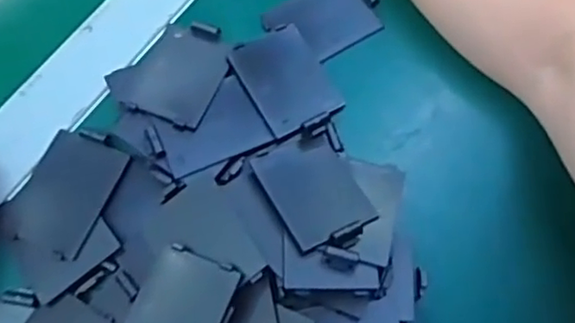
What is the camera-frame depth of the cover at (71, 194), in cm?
33.1
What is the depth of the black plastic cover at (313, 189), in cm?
32.6
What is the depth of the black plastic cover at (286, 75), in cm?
35.4
